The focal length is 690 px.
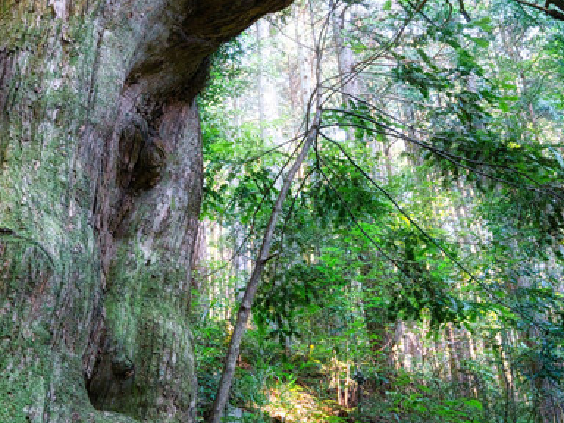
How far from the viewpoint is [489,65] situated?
14939 mm

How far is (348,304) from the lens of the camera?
8020 mm

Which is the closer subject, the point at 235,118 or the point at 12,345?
the point at 12,345

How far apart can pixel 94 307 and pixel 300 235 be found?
370 centimetres

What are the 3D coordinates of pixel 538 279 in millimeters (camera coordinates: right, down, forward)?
(3227, 834, 10116)

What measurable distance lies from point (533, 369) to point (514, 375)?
0.22 metres

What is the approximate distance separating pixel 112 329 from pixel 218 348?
4.51m

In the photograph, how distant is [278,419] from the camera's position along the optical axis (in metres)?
7.10

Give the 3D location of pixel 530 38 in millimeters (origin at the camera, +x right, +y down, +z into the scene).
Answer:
(4983, -3638, 15378)

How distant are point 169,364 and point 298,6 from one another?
6.69 meters

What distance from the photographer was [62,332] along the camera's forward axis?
2.41 metres

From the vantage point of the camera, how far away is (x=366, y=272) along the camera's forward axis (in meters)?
8.05

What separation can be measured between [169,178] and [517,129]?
2666 millimetres

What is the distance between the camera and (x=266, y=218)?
5.49 meters

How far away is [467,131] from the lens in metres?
4.62

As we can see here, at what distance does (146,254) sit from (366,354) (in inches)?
221

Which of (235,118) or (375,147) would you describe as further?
(235,118)

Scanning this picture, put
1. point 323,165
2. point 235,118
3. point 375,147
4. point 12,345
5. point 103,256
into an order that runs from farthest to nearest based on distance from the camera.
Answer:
point 235,118, point 375,147, point 323,165, point 103,256, point 12,345

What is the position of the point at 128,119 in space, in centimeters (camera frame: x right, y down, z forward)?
(-76, -45, 330)

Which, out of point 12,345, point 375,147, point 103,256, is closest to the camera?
point 12,345

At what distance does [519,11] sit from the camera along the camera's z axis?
1143 centimetres

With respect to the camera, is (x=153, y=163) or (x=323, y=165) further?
(x=323, y=165)

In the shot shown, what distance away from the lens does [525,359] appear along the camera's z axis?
794 cm
